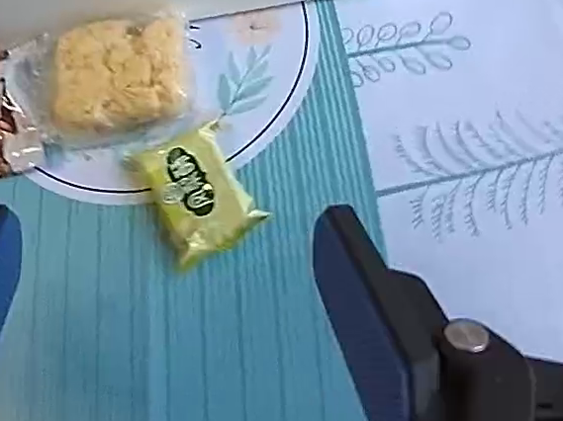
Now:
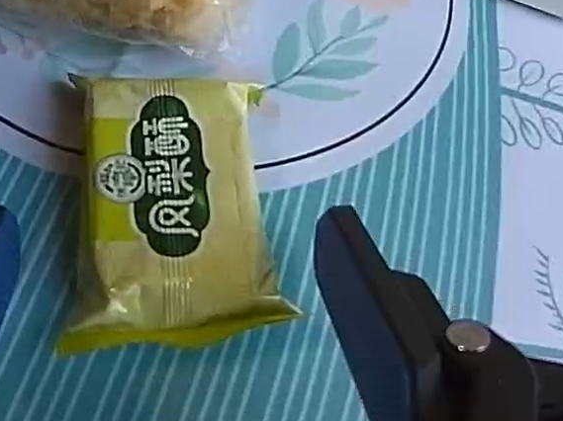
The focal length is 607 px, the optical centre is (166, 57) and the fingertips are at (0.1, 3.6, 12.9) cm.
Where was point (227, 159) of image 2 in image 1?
[211, 164]
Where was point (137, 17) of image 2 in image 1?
[152, 117]
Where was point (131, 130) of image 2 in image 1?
[166, 171]
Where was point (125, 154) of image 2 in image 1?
[168, 182]
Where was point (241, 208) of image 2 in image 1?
[227, 182]
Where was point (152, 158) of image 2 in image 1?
[180, 178]
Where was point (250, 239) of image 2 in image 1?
[237, 193]
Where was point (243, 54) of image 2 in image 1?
[203, 104]
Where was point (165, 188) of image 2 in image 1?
[191, 189]
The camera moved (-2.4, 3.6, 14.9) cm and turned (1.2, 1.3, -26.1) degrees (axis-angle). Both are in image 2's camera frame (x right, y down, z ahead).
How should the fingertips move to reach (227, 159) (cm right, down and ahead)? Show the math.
Same point in image 1: (211, 164)
Lens distortion: small
Corrected for the turn = (211, 164) rotated by (-1.2, -1.3, 26.1) degrees = (143, 183)
Parallax in x = 143 - 227 = -84 px
Pixels from centre = 143 - 166 = -23 px
Depth = (focal length * move right - pixels from centre * move ahead) / parallax = (607 * (-2.4) - (-23) * 14.9) / (-84) = (-1456.8 - (-342.7)) / (-84) = -1114.1 / (-84) = 13.3 cm
Right of the camera = (x - centre x) * depth / focal length = (227 - 166) * 13.3 / 607 = 1.3 cm
Down from the camera = (y - centre y) * depth / focal length = (159 - 57) * 13.3 / 607 = 2.2 cm
From the fingertips = (right, down, depth) - fingertips = (1.3, 2.2, 13.3) - (0.1, 3.6, 12.9) = (1.2, -1.4, 0.4) cm
Between the fingers? maybe
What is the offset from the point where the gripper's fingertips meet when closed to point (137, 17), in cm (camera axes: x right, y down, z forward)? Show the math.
Same point in image 1: (152, 117)
Lens distortion: small
Corrected for the turn = (152, 117) rotated by (-1.2, -1.3, 26.1) degrees = (111, 114)
Parallax in y = 114 - 17 = 97 px
Pixels from centre = 114 - 57 = 57 px
Depth = (focal length * move down - pixels from centre * move ahead) / parallax = (607 * 3.6 - 57 * 14.9) / 97 = (2185.2 - 849.3) / 97 = 1335.9 / 97 = 13.8 cm
Right of the camera = (x - centre x) * depth / focal length = (137 - 166) * 13.8 / 607 = -0.7 cm
Down from the camera = (y - centre y) * depth / focal length = (17 - 57) * 13.8 / 607 = -0.9 cm
From the fingertips = (right, down, depth) - fingertips = (-0.7, -0.9, 13.8) - (0.1, 3.6, 12.9) = (-0.8, -4.5, 0.9) cm
Between the fingers? no
